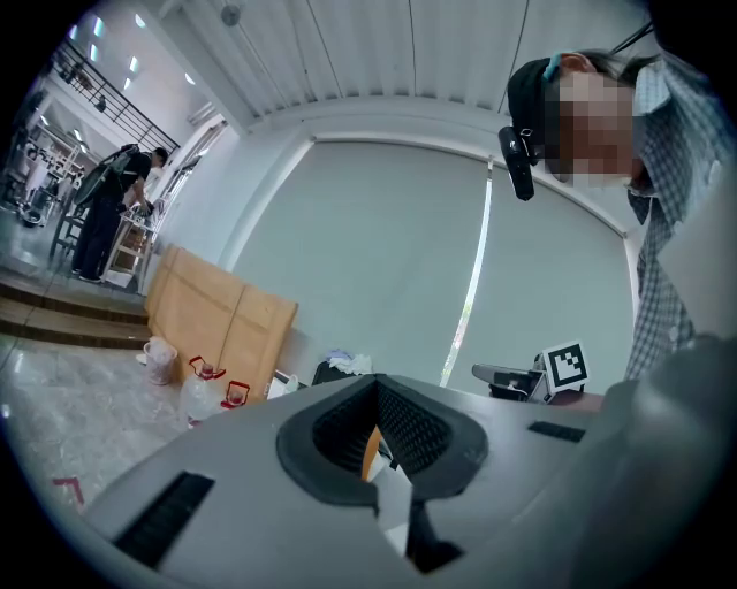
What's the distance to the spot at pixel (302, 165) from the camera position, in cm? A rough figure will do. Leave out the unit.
137
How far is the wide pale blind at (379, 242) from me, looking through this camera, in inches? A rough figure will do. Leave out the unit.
44
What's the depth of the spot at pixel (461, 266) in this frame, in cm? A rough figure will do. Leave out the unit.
101
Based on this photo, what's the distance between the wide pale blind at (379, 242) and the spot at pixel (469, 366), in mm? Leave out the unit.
956
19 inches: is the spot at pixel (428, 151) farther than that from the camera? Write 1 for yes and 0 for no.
1
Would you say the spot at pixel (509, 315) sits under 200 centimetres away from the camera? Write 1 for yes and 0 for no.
1
